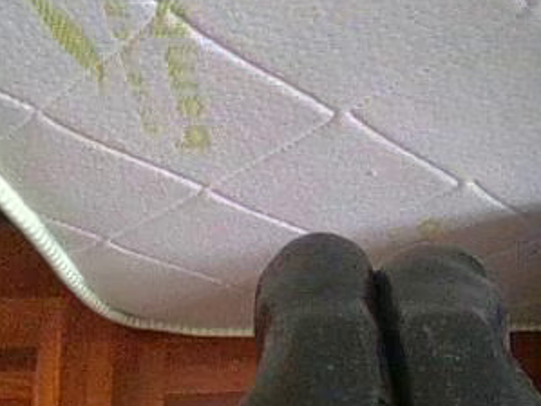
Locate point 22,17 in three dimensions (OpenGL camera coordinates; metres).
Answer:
(-0.107, 0.079, -0.326)

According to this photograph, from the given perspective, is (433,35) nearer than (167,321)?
Yes

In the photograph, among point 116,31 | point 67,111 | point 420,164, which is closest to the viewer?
point 116,31

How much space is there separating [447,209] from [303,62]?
7.03 inches

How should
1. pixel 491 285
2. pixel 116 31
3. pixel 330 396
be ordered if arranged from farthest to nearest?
pixel 116 31 → pixel 491 285 → pixel 330 396

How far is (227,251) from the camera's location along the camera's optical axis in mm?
535

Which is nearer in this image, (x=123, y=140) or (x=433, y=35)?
(x=433, y=35)

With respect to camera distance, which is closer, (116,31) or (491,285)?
(491,285)

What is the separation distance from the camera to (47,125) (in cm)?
39.7

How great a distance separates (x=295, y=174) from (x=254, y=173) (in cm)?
2.5

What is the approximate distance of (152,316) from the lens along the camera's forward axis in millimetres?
667

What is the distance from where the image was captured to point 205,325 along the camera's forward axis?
0.69m

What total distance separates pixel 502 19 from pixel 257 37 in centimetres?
11.0

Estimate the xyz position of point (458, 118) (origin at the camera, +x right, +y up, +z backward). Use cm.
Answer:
(10.1, 4.5, -39.0)

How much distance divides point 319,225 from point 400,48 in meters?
0.18

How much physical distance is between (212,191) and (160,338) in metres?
0.32

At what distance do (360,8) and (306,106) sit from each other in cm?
7.3

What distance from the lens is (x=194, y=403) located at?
70.7 cm

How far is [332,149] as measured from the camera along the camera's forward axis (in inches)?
16.38

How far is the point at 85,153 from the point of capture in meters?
0.42

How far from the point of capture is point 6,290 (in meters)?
0.77

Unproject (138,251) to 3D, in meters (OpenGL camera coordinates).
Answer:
(-0.096, -0.036, -0.535)

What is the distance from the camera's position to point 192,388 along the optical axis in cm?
71.4
